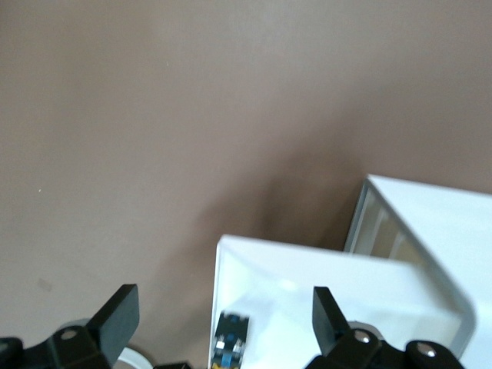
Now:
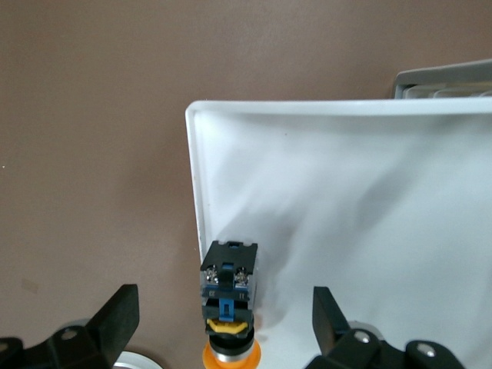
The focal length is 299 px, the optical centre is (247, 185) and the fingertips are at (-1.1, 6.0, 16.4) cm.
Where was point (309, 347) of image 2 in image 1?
out of view
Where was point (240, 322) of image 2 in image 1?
[233, 367]
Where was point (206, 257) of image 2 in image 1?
[217, 327]
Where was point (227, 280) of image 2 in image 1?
[229, 348]
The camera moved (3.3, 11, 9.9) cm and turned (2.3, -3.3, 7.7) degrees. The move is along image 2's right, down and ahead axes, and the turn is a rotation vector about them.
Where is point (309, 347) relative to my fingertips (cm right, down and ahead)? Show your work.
Same point in image 1: out of view, so can't triangulate
Estimated depth ≈ 22.9 cm
Right of the camera ≈ 4.8 cm
Down from the camera ≈ 12.6 cm
From the fingertips = (right, down, depth) − fingertips = (4.8, 12.6, 22.9) − (-1.1, 6.0, 16.4) = (5.9, 6.6, 6.5) cm
If I closed now, would that point be between the fingertips? no
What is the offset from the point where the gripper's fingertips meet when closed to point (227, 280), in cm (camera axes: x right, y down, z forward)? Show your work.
Same point in image 1: (229, 348)
Lens distortion: small
With the camera's turn undone = (229, 348) rotated by (-2.3, 3.3, -7.7) degrees = (269, 364)
Disparity in y = 364 − 280 = 84 px
Pixels from centre = 364 − 185 = 179 px
Depth = (focal length × move down − pixels from centre × move ahead) ÷ disparity = (299 × 11 − 179 × 9.9) ÷ 84 = (3289 − 1772.1) ÷ 84 = 1516.9 ÷ 84 = 18.1 cm
Right of the camera = (x − centre x) × depth ÷ focal length = (227 − 247) × 18.1 ÷ 299 = -1.2 cm
Down from the camera = (y − centre y) × depth ÷ focal length = (280 − 185) × 18.1 ÷ 299 = 5.8 cm
From the fingertips = (right, down, depth) − fingertips = (-1.2, 5.8, 18.1) − (-1.1, 6.0, 16.4) = (-0.1, -0.2, 1.7) cm
If I closed now, would that point be between the fingertips? no
